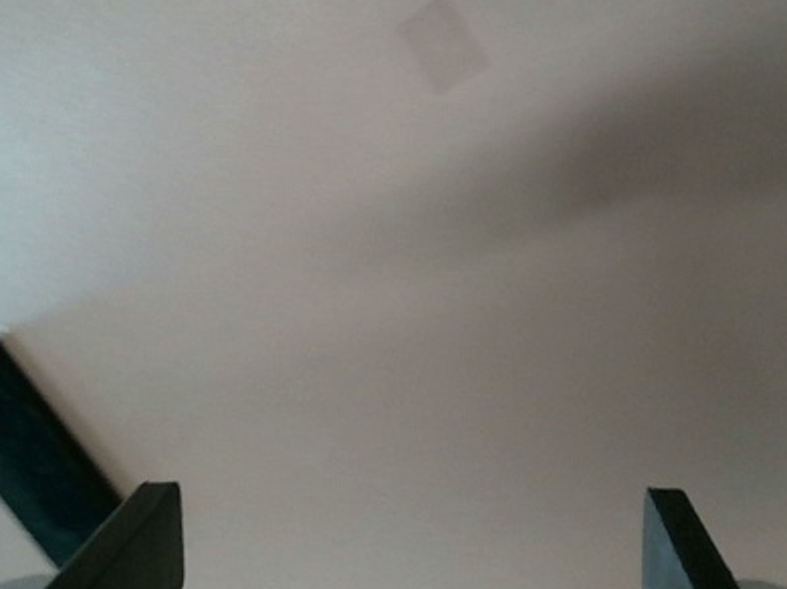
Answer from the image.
The TCP must translate sideways to align with the long black slab phone at [17, 446], by 9 inches to the left.
Along the gripper's pointing direction, the long black slab phone at [17, 446] lies ahead of the fingertips by 10 inches.
